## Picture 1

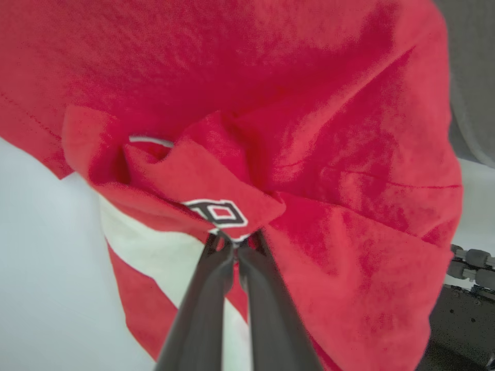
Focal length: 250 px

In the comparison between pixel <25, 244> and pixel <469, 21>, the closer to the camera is pixel <25, 244>.
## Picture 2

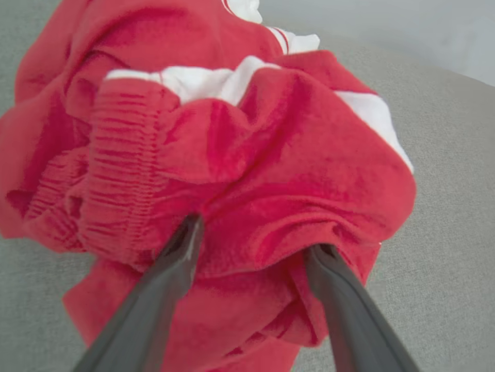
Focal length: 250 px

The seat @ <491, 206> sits 9.0 inches from the camera.
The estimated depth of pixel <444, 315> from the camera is 6.8 inches.
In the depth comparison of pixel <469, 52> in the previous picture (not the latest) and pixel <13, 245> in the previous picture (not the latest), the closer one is pixel <13, 245> in the previous picture (not the latest).
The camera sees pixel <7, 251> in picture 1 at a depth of 4.8 inches.
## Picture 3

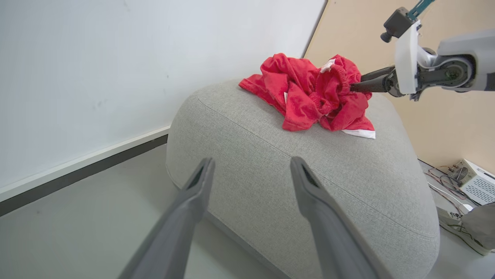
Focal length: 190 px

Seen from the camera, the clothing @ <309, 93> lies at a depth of 14.1 inches.
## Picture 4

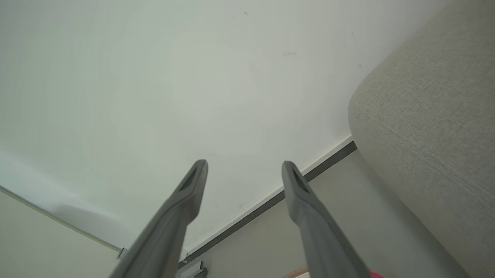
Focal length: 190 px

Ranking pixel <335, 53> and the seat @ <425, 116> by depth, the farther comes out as pixel <335, 53>.
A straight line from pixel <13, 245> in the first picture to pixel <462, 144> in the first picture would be 14.3 inches long.
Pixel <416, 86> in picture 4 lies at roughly 9.9 inches from the camera.
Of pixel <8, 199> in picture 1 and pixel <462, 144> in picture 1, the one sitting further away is pixel <462, 144> in picture 1.
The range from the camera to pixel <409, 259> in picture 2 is 7.2 inches.
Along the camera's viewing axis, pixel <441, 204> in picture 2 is 8.2 inches out.
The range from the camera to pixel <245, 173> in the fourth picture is 30.5 inches.
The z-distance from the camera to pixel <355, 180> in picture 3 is 11.9 inches.
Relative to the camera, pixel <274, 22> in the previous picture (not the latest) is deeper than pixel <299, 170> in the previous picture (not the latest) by 32.2 inches.
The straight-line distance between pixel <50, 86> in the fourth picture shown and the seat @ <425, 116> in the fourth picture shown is 37.1 inches.
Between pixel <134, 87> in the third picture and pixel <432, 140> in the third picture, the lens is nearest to pixel <134, 87> in the third picture.
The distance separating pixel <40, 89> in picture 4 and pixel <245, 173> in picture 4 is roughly 29.7 inches.
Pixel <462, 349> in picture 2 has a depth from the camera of 6.7 inches.
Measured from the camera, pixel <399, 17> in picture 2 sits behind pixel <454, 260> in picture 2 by 11.1 inches.
